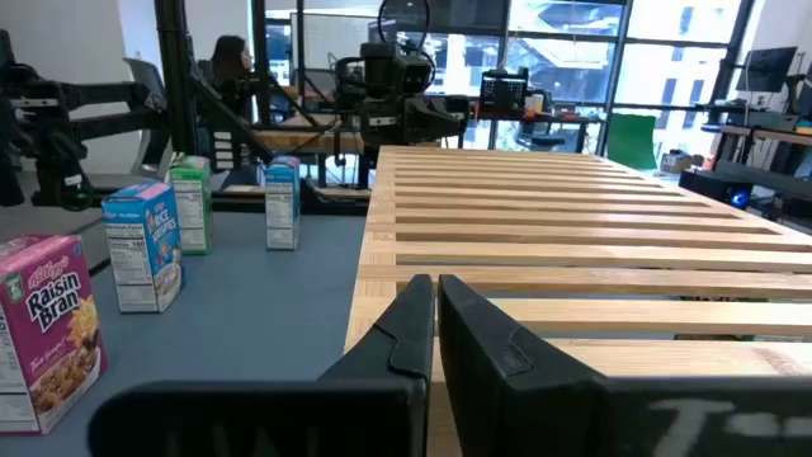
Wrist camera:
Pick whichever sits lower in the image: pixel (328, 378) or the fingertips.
pixel (328, 378)

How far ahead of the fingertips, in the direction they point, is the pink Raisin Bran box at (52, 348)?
14.4 centimeters

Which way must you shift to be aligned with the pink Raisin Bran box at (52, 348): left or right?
left

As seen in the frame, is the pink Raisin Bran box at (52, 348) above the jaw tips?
no

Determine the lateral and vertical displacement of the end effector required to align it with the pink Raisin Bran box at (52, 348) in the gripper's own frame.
left 25.6 centimeters, down 12.3 centimeters

